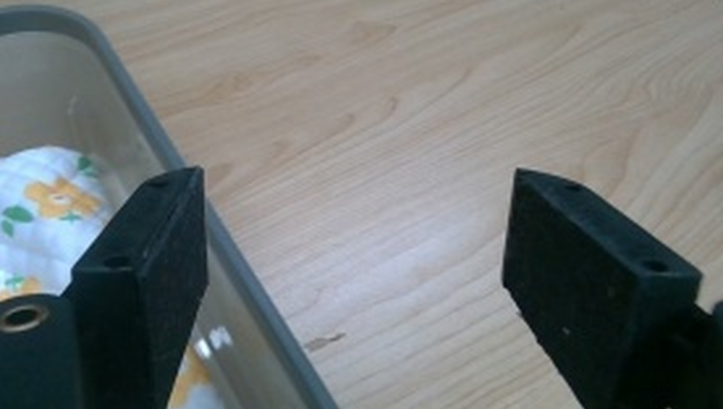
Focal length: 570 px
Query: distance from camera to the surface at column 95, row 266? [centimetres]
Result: 6.7 centimetres
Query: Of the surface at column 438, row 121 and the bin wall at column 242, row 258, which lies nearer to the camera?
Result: The bin wall at column 242, row 258
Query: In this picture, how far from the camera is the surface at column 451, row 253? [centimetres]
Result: 29.9 centimetres
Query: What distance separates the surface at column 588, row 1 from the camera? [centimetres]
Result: 46.5 centimetres
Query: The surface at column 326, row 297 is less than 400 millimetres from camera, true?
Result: Yes
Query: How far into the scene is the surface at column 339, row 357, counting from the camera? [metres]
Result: 0.257 metres
